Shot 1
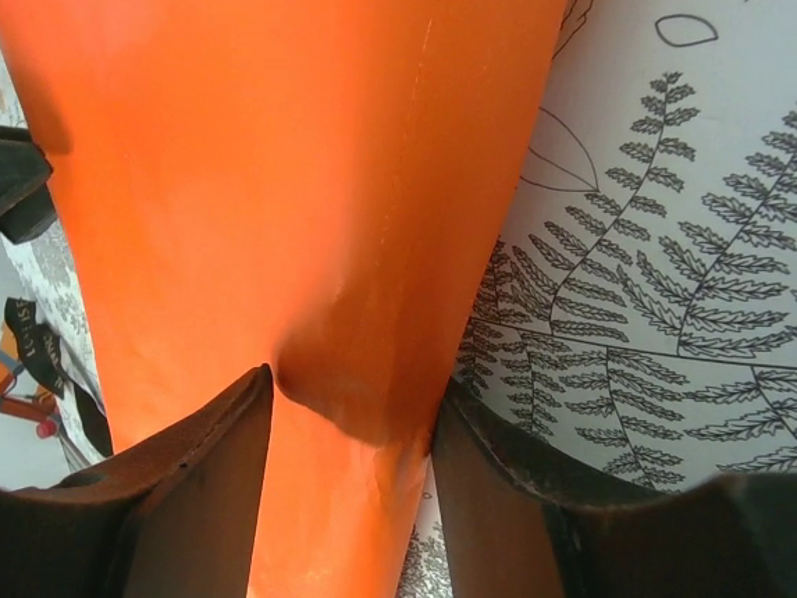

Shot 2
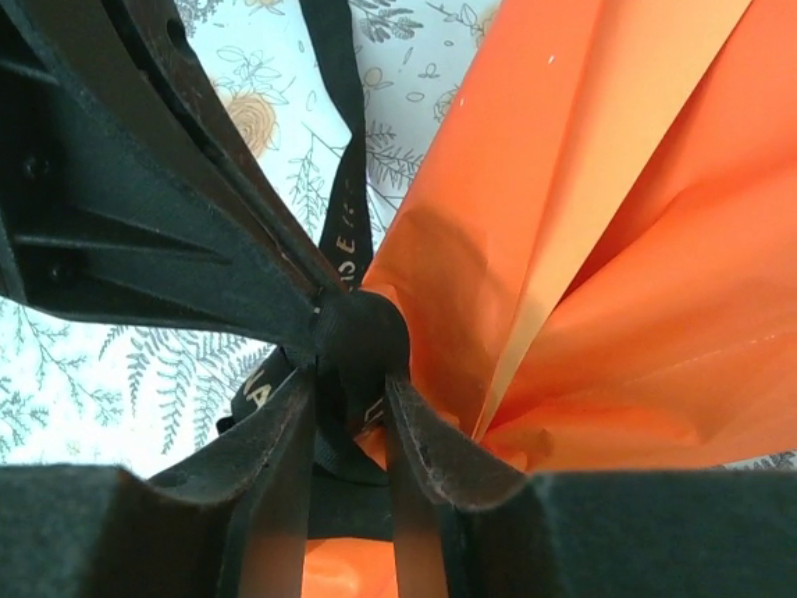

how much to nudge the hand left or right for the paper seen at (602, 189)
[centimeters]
I'd say 7 centimetres to the right.
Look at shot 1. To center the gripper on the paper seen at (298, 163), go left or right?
I'd say left.
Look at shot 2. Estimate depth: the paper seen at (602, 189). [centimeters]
That's 15 centimetres.
